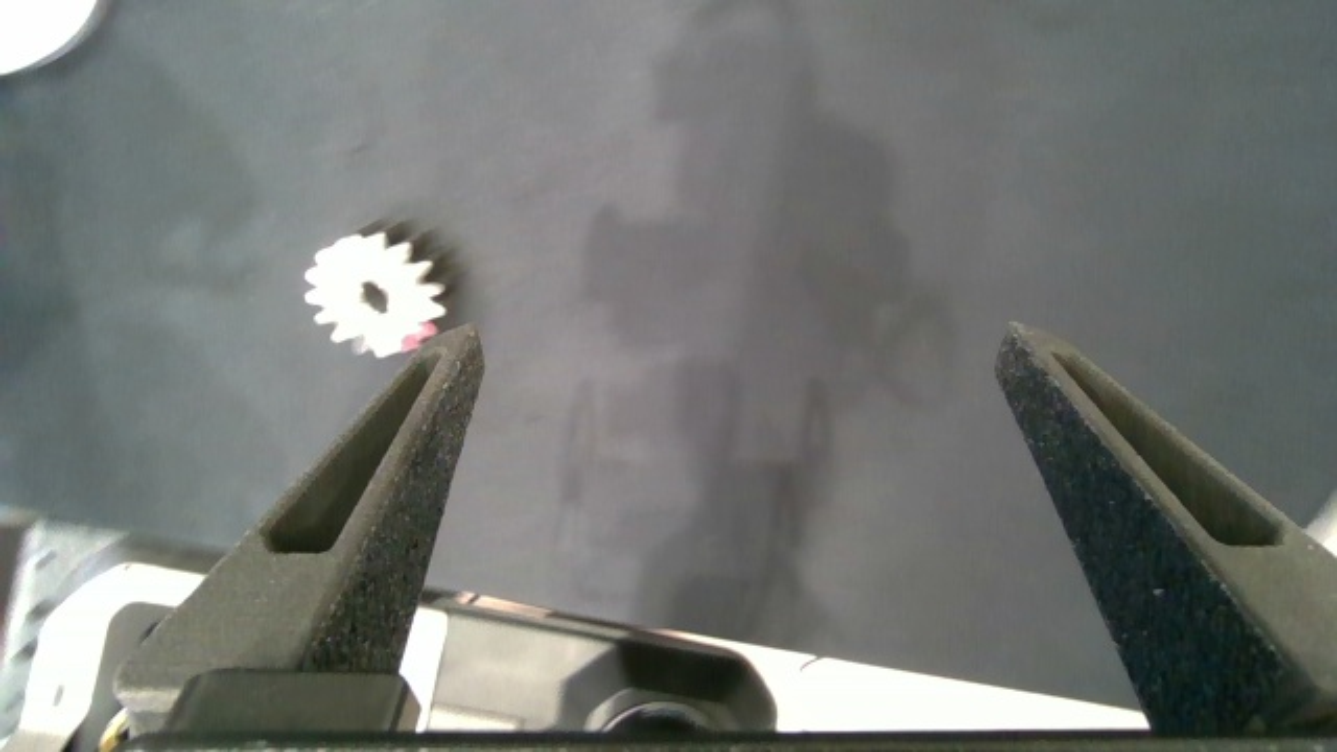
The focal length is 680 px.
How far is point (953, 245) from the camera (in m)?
0.272
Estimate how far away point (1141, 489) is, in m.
0.085
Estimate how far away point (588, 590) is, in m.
0.366
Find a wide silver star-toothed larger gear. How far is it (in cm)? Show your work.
Pixel: (372, 293)
Edges: (347, 236), (400, 352)
Size in the image = √((400 − 347)² + (352 − 236)²) = 128 px
Real size ≈ 4.9 cm
Distance = focal length × real size ÷ size in the image = 680 × 4.9 ÷ 128 = 26.0 cm
